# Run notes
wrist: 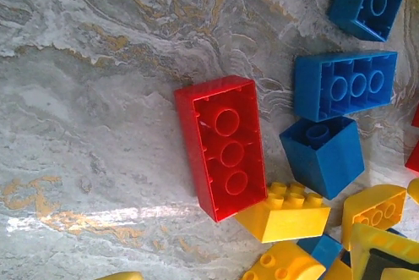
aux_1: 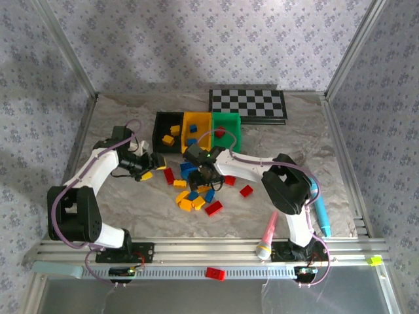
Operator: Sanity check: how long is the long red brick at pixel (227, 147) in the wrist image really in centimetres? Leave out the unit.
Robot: 6.6
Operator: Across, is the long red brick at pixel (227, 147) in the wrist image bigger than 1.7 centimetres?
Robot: Yes.
